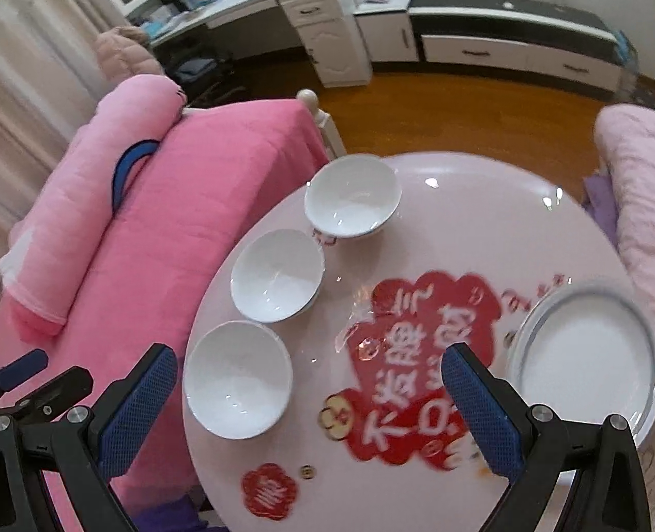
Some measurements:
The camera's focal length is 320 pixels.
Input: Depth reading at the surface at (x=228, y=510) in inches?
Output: 10.2 inches
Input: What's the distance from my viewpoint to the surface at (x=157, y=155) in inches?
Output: 33.0 inches
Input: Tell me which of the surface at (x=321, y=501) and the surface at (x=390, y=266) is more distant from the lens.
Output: The surface at (x=390, y=266)
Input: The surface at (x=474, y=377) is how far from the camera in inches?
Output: 3.4 inches
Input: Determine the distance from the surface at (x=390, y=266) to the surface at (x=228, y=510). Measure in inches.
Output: 12.8 inches
